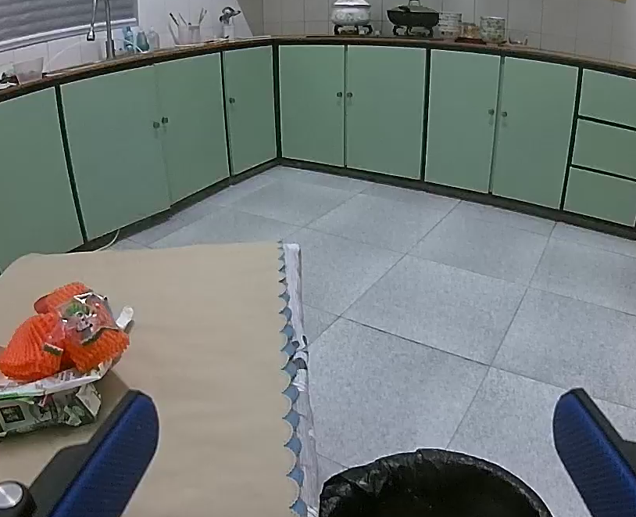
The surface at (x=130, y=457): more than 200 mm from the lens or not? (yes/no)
no
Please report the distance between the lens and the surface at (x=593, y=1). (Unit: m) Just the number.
1.930
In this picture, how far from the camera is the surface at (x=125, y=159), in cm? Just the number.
196.6
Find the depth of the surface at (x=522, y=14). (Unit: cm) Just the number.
218.5
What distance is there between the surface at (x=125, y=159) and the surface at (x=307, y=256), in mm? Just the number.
925
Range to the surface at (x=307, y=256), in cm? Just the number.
184.7
